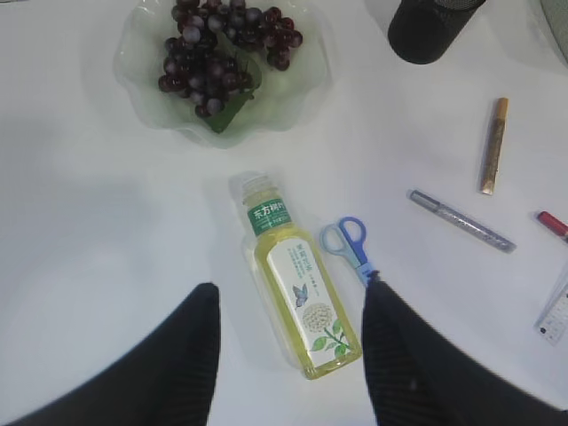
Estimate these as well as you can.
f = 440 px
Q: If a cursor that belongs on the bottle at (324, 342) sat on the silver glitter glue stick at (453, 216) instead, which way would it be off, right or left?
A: Right
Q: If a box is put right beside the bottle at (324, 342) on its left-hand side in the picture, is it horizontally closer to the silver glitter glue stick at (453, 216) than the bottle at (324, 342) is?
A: No
